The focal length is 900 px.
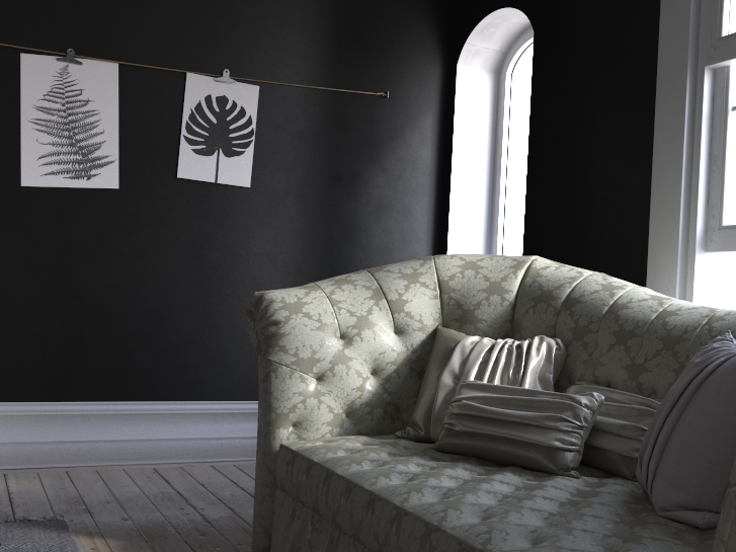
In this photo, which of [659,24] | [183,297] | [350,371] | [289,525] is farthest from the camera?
[183,297]

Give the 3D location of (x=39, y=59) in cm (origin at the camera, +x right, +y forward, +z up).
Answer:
(-164, 464, 108)

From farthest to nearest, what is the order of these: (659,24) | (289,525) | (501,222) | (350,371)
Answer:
(501,222), (659,24), (350,371), (289,525)

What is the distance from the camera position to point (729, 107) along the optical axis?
3.39 metres

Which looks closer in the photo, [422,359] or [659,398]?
[659,398]

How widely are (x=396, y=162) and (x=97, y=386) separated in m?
2.13

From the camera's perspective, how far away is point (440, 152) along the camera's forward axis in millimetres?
5562

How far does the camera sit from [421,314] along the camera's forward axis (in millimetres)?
3391

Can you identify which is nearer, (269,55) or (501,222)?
(269,55)

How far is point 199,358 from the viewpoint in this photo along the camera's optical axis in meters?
4.96

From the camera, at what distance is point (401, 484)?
7.78 feet

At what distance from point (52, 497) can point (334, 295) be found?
5.36 ft

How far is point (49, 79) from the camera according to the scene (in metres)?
4.66

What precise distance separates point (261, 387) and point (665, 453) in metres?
1.57

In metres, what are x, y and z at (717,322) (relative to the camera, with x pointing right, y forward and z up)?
(1.06, 2.67, -0.14)

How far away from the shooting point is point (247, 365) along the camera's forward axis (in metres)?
5.06

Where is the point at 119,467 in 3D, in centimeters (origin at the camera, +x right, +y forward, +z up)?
(-127, 469, -99)

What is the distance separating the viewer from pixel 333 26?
17.3 ft

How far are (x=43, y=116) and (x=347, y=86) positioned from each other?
1.68 meters

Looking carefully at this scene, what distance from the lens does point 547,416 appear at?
258cm

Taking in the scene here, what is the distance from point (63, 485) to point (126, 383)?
0.73 meters

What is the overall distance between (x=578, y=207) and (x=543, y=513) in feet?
8.12

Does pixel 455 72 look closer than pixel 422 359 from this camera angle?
No
